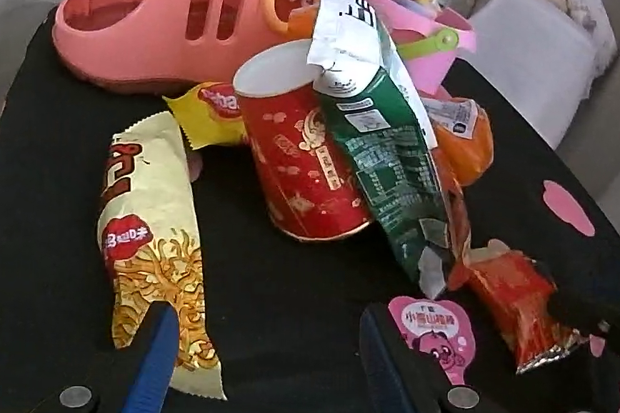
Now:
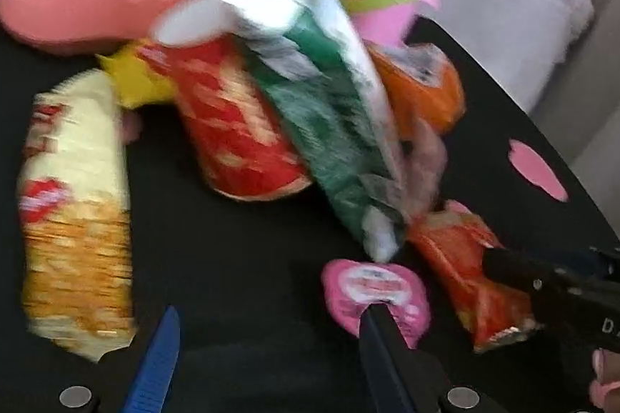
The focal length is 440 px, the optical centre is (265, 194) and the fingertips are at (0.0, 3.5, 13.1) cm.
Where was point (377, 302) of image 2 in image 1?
[433, 334]
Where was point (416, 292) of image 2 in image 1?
[463, 324]
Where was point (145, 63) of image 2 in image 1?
[208, 106]
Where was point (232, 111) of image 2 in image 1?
[308, 160]
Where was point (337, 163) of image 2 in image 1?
[399, 209]
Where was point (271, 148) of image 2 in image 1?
[340, 194]
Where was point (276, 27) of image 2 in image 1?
[358, 87]
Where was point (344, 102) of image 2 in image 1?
[410, 154]
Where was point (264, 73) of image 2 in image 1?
[342, 127]
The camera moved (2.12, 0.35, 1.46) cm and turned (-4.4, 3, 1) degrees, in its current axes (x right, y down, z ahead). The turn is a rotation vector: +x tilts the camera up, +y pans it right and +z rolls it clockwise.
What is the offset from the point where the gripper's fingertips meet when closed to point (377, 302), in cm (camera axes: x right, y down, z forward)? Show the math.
Same point in image 1: (433, 334)
Lens distortion: too large to triangulate
Estimated depth ~ 18.6 cm
Right of the camera ~ 4.9 cm
Down from the camera ~ 4.8 cm
From the fingertips = (right, down, depth) - fingertips = (4.9, 4.8, 18.6) - (0.0, 3.5, 13.1) = (4.9, 1.3, 5.5) cm
Would the fingertips close on that exact spot? no
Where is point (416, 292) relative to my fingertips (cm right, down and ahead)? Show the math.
Same point in image 1: (463, 324)
Lens distortion: too large to triangulate
Estimated depth ~ 19.7 cm
Right of the camera ~ 7.1 cm
Down from the camera ~ 4.7 cm
From the fingertips = (right, down, depth) - fingertips = (7.1, 4.7, 19.7) - (0.0, 3.5, 13.1) = (7.1, 1.2, 6.6) cm
Would the fingertips close on that exact spot? no
